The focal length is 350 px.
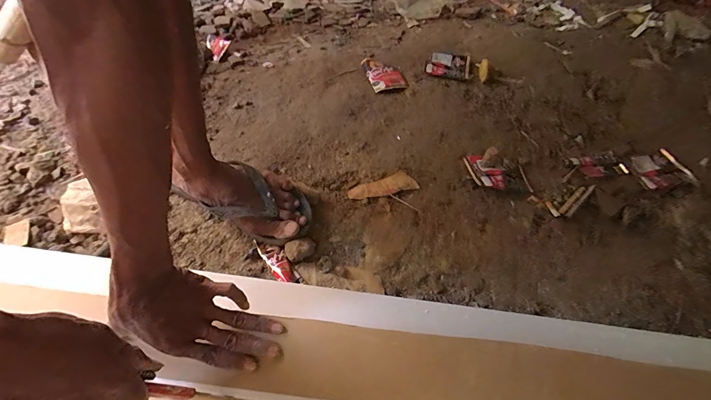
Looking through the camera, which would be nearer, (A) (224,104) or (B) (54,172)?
(B) (54,172)

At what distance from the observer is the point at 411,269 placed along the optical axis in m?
0.527

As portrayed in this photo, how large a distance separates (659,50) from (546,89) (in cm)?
38.4

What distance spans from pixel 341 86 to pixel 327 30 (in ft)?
0.826

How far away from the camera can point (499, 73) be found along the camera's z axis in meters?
0.768

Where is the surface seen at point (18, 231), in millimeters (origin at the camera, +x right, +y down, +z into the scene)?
(-500, 47, 527)

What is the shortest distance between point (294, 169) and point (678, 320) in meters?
0.603

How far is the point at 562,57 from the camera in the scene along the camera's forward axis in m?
0.797

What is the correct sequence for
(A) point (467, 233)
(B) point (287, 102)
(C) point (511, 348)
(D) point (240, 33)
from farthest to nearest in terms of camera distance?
(D) point (240, 33)
(B) point (287, 102)
(A) point (467, 233)
(C) point (511, 348)

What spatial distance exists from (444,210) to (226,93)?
0.510 metres

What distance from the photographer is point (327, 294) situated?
45.8 centimetres

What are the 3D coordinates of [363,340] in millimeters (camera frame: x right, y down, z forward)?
(9, 166, 420)

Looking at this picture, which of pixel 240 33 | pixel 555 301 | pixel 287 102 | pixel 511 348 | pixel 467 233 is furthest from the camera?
pixel 240 33

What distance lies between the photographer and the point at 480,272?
0.519 m

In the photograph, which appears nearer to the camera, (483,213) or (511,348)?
(511,348)

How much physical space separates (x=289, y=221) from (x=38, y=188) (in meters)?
0.427

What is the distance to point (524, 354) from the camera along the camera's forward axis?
0.397 meters

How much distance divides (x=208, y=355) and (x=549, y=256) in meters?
0.493

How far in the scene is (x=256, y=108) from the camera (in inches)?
28.04

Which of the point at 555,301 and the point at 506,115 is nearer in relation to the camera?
the point at 555,301

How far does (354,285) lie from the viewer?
1.662ft

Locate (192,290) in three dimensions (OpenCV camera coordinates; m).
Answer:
(-0.180, 0.100, 0.391)

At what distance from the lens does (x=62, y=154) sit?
0.628 meters
